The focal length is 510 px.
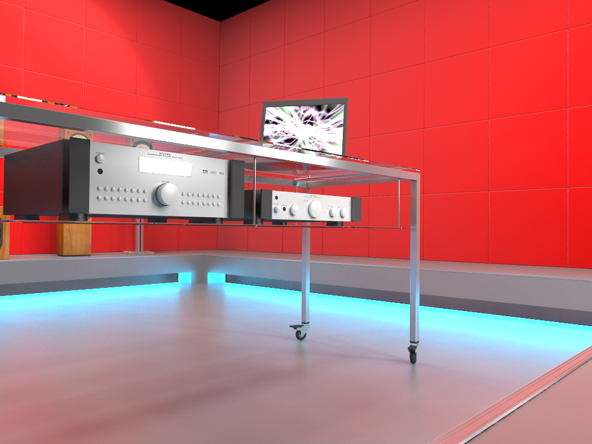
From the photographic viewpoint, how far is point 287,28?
492 cm

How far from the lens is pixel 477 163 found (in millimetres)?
3613

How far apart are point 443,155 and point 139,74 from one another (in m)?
2.98

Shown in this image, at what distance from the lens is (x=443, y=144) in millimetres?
3792

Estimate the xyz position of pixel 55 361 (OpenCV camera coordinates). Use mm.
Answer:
(-846, 488, 1801)

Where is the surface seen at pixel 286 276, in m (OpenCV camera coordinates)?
(-0.07, 0.40, 3.76)

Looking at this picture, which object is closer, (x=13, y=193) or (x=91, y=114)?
(x=91, y=114)

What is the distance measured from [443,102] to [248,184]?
7.26 feet

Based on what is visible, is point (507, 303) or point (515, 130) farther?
point (515, 130)

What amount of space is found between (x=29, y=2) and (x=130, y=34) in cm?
91

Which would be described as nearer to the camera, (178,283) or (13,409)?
(13,409)

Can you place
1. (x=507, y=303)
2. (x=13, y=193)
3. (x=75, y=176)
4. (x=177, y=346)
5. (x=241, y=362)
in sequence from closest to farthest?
(x=75, y=176) < (x=13, y=193) < (x=241, y=362) < (x=177, y=346) < (x=507, y=303)

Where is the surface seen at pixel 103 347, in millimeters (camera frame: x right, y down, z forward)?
(-759, 493, 2017)

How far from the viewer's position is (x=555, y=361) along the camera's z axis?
186 cm

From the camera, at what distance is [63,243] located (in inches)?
153

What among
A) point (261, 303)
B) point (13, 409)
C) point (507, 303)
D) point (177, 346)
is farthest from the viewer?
point (261, 303)

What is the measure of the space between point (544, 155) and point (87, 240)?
3.35 m

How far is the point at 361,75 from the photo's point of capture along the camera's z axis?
4.31 meters

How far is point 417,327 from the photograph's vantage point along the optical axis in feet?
5.99

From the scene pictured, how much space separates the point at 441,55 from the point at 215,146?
123 inches

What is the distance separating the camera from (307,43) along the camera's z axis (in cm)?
474

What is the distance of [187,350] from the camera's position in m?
1.97

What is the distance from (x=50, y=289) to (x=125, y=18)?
8.66 ft
